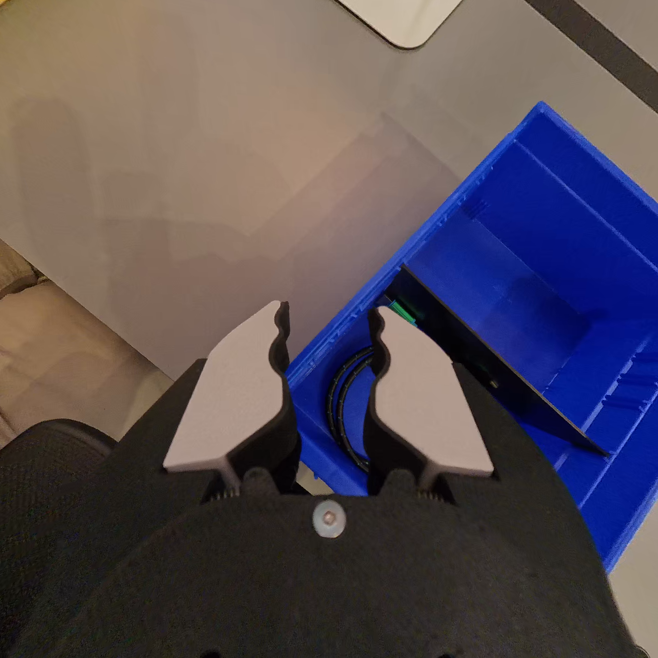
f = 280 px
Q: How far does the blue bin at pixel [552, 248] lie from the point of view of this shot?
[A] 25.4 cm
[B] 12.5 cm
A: A
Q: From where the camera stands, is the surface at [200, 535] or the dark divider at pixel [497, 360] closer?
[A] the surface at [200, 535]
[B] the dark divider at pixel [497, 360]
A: A
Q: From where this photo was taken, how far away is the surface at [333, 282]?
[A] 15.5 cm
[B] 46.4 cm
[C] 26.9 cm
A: C
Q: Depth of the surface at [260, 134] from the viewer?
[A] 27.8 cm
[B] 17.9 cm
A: A
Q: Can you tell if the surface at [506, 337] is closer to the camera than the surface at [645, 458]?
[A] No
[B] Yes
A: A
